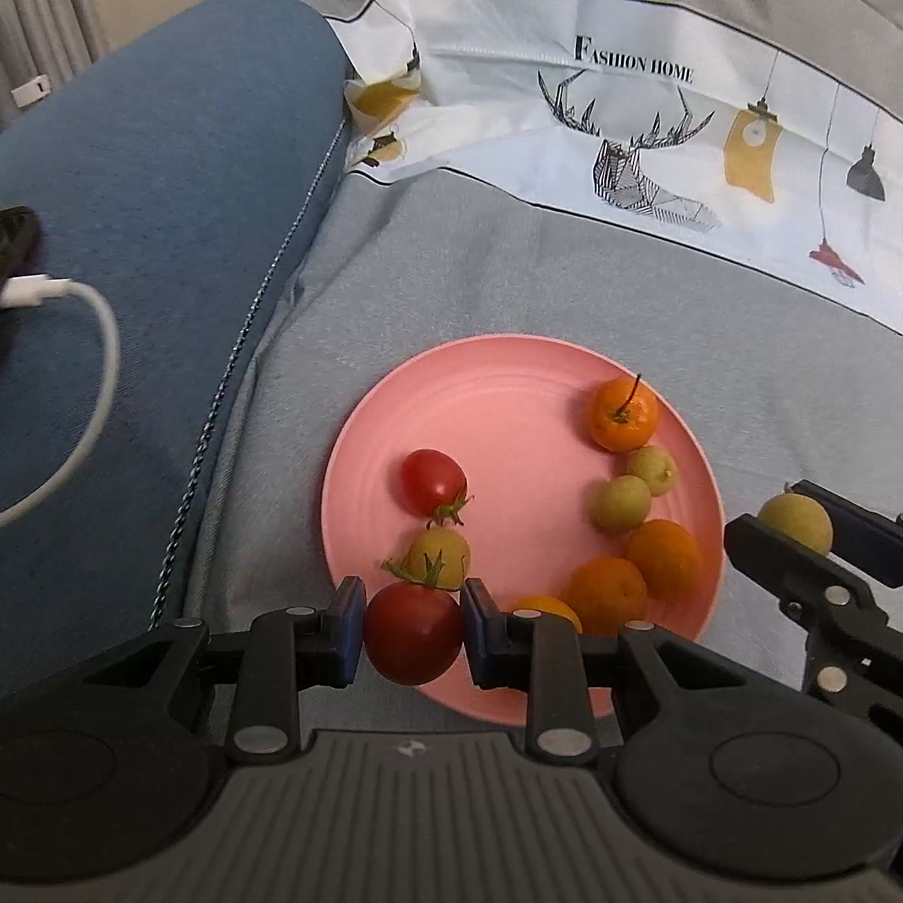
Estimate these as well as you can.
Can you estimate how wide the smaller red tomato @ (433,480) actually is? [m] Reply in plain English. I'd say 0.030 metres.
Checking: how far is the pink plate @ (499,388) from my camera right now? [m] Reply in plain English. The pink plate @ (499,388) sits about 0.278 metres away.
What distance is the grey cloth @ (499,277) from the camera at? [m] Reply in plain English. That's 0.328 metres.
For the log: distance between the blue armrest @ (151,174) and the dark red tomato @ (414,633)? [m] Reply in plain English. About 0.214 metres, straight-line.
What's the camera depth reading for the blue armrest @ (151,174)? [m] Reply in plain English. That's 0.180 metres.
